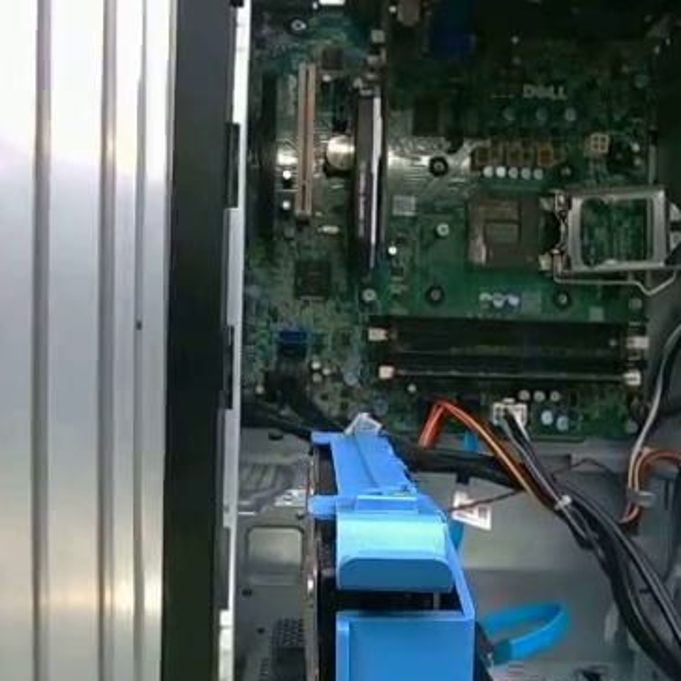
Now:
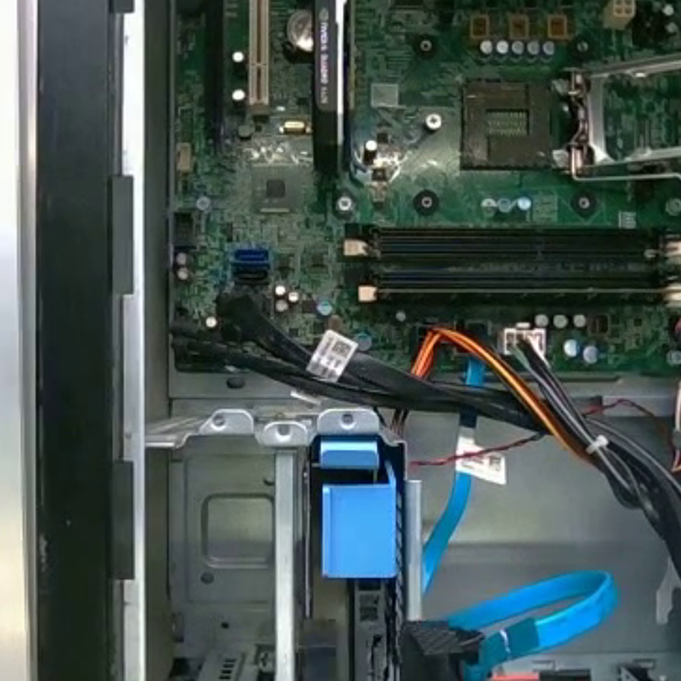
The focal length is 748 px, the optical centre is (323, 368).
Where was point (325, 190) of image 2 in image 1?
[354, 283]
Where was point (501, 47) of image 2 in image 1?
[500, 172]
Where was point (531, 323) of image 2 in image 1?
[516, 398]
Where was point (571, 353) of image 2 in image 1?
[547, 422]
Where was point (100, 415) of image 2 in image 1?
[208, 495]
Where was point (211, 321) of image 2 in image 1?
[259, 389]
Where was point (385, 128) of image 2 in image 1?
[403, 233]
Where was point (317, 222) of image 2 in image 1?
[346, 308]
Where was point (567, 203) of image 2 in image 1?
[549, 299]
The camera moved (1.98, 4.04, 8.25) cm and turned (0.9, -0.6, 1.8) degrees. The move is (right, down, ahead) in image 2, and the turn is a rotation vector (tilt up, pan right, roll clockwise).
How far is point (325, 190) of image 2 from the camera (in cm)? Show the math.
Match in image 1: (354, 283)
Lens distortion: small
Without the rotation = (354, 283) rotated by (-0.9, 0.6, -1.8) degrees = (359, 294)
Disparity in y = 294 - 190 = 104 px
Pixels from centre = 294 - 368 = -74 px
Depth = (focal length × move down - pixels from centre × move ahead) / disparity = (748 × 4.04 - (-74) × 8.25) / 104 = (3021.92 - (-610.5)) / 104 = 3632.42 / 104 = 34.9 cm
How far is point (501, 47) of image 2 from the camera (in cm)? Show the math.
Match in image 1: (500, 172)
Lens distortion: small
Without the rotation = (500, 172) rotated by (-0.9, 0.6, -1.8) degrees = (502, 178)
Disparity in y = 178 - 47 = 131 px
Pixels from centre = 178 - 368 = -190 px
Depth = (focal length × move down - pixels from centre × move ahead) / disparity = (748 × 4.04 - (-190) × 8.25) / 131 = (3021.92 - (-1567.5)) / 131 = 4589.42 / 131 = 35.0 cm
